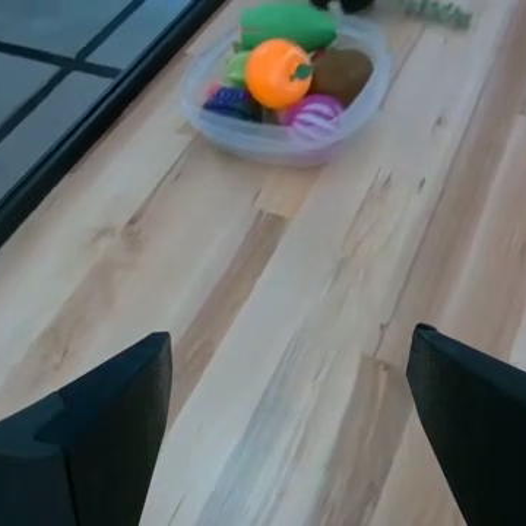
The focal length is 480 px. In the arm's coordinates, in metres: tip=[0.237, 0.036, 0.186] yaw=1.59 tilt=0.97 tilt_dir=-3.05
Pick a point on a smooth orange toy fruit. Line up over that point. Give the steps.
Smooth orange toy fruit: pixel (278, 67)
Spot straight below the gripper: (299, 503)
Gap right in the image: about 0.006 m (as if seen from straight overhead; perspective puts the point's pixel left of the landing spot)
Gap up in the image: about 0.300 m
Image right, in the arm's axes = (cos(yaw), sin(yaw)) = (cos(1.59), sin(1.59)) = (-0.019, 1.000)
Image up, in the arm's axes = (-sin(yaw), cos(yaw)) = (-1.000, -0.019)
Move = gap right * image right + gap up * image up = 0.006 * (-0.019, 1.000) + 0.300 * (-1.000, -0.019) = (-0.300, 0.000) m
Target = tip + move = (0.237, 0.036) + (-0.300, 0.000) = (-0.063, 0.036) m
Distance to move = sqrt((-0.300)^2 + 0.000^2) = 0.300 m
Already lined up (within 0.02 m)? 0.300 >= 0.02, so no
